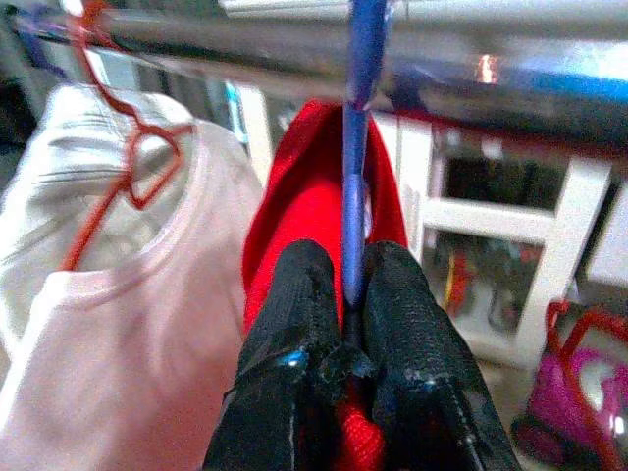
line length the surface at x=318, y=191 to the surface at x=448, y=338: 0.078 metres
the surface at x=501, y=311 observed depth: 0.907 metres
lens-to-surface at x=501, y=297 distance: 0.892 metres
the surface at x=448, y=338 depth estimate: 0.064 metres
